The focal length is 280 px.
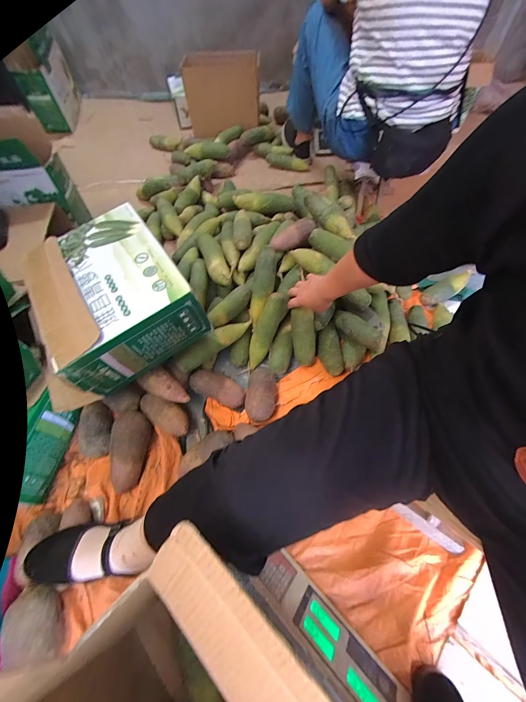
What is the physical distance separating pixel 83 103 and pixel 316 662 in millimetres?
2565

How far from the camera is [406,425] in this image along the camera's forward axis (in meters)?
0.315

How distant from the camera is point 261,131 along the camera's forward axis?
137.7cm

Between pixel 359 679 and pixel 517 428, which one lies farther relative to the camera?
pixel 359 679

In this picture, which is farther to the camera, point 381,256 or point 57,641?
point 57,641

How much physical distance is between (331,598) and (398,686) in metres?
0.137

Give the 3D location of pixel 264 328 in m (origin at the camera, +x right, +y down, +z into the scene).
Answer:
(0.003, -0.058, 0.710)

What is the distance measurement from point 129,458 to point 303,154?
1.420m

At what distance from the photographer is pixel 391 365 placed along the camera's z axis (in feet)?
1.231

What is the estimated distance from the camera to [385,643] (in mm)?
470

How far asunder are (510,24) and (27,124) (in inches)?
106.07

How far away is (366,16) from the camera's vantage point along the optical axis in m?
0.692

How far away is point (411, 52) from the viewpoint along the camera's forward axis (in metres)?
0.722

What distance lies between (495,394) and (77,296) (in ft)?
2.102

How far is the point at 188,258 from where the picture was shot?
32.67 inches

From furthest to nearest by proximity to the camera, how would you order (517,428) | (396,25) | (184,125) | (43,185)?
(184,125) → (43,185) → (396,25) → (517,428)

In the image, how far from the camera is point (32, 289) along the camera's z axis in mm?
549

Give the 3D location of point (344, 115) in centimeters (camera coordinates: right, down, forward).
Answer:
(24.9, -72.3, 84.7)

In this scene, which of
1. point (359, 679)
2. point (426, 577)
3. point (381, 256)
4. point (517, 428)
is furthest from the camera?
point (426, 577)

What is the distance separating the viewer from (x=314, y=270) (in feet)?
2.372

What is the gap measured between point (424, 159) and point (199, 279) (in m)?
0.787

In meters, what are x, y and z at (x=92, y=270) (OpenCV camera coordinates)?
(-0.343, -0.163, 0.555)

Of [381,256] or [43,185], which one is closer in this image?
[381,256]
